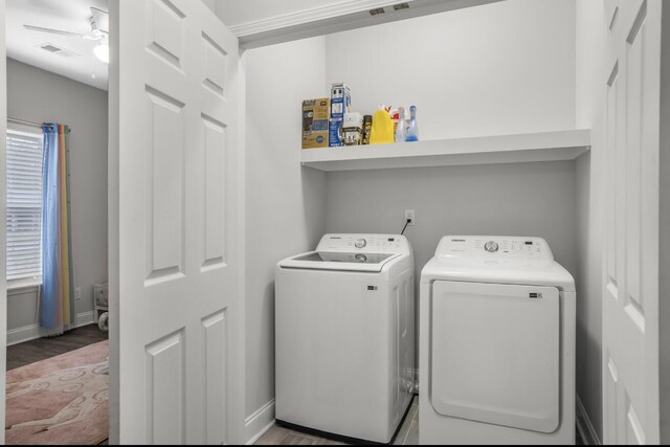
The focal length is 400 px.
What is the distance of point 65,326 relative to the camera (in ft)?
12.7

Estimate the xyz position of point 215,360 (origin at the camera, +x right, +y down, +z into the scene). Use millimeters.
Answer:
(-446, 510, 1486)

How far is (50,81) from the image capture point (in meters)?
3.82

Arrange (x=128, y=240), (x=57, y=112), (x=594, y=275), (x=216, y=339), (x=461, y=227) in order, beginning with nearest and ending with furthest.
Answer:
(x=128, y=240), (x=216, y=339), (x=594, y=275), (x=461, y=227), (x=57, y=112)

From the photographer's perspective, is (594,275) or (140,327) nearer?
(140,327)

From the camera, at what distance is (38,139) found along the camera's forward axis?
3762mm

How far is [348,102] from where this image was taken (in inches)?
102

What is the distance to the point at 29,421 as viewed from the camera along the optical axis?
2184 millimetres

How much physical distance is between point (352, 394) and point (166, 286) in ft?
3.81

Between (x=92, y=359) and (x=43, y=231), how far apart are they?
1.42 metres

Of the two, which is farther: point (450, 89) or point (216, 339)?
point (450, 89)

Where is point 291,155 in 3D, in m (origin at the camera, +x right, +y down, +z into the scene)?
(-0.26, -0.40, 2.36)

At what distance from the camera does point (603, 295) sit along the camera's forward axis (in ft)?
3.84

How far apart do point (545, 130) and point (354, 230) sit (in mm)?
1326

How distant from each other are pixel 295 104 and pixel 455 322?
155 cm

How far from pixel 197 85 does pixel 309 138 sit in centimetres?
118

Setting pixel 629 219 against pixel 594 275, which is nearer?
pixel 629 219

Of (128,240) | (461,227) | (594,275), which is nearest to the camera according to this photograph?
(128,240)

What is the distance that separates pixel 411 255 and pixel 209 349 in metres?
1.42

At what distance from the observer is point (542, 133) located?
1.97 metres

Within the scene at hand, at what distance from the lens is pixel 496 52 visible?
7.98ft

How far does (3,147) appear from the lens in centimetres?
100

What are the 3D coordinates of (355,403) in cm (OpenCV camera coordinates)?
(10, 88, 196)
